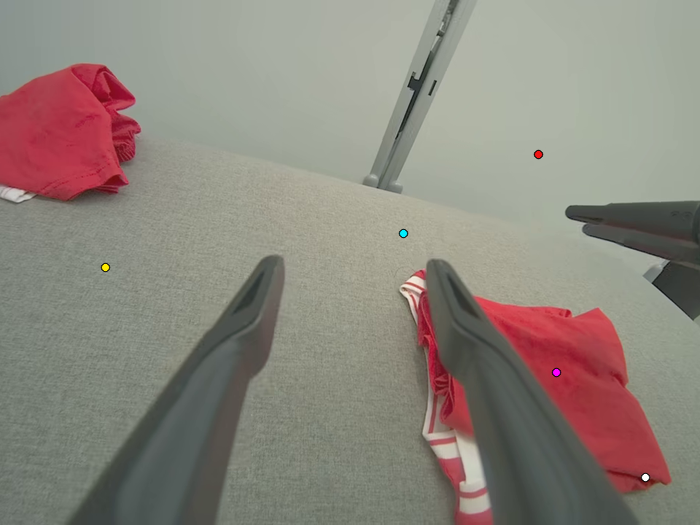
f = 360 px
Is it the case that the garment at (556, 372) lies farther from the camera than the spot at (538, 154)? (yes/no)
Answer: no
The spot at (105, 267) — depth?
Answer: approximately 27.1 cm
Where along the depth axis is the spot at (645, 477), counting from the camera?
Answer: approximately 28.6 cm
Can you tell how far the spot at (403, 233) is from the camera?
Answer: approximately 45.4 cm
